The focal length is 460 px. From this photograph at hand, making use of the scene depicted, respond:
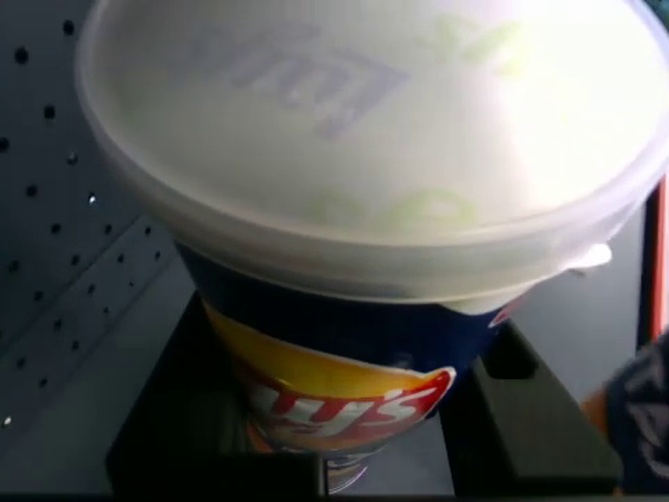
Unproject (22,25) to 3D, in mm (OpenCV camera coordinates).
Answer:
(-134, -97, 185)

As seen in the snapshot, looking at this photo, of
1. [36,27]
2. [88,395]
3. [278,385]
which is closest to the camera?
[278,385]

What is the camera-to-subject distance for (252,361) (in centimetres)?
6.8

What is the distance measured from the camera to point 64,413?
24.0cm

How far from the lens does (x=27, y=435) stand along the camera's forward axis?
233 mm

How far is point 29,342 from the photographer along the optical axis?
0.754ft

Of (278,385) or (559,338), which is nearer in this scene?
(278,385)

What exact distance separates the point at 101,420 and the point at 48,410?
0.034m

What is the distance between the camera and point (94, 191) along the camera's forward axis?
0.795 ft

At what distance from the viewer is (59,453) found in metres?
0.226

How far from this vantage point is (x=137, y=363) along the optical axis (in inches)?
10.21

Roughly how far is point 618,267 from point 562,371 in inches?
3.86

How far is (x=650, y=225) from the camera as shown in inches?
13.34

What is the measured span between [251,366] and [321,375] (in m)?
0.012

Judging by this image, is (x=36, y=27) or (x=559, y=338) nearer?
(x=36, y=27)

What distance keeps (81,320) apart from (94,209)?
6.6cm

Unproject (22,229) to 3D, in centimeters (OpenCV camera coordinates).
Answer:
(-15.3, -1.1, 21.1)

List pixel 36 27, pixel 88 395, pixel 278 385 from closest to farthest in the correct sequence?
pixel 278 385 → pixel 36 27 → pixel 88 395

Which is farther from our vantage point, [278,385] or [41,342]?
[41,342]

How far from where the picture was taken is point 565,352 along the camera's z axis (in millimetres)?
268

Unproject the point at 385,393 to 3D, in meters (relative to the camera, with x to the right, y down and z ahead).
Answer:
(0.008, 0.022, 0.069)

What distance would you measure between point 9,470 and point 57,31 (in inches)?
8.70

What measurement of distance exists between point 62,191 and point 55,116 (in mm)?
39
